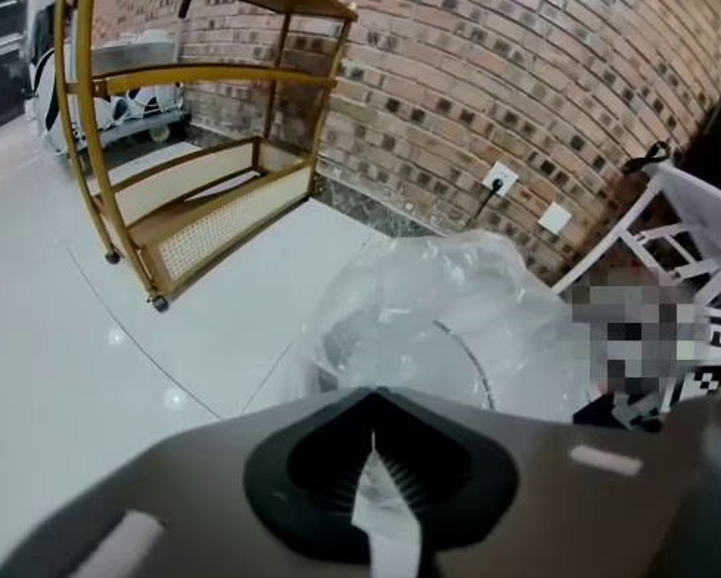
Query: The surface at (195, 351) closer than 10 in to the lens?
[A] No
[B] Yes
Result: [A]
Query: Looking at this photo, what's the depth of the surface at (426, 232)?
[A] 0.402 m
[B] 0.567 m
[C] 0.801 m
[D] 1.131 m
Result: [C]
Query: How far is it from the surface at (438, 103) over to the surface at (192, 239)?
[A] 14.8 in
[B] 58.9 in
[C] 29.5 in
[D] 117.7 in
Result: [C]
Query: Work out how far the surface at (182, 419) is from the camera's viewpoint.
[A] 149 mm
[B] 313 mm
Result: [B]
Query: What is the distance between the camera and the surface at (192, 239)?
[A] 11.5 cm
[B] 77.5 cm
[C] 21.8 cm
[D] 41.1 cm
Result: [D]
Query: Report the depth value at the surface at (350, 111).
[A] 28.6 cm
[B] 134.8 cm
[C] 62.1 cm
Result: [C]
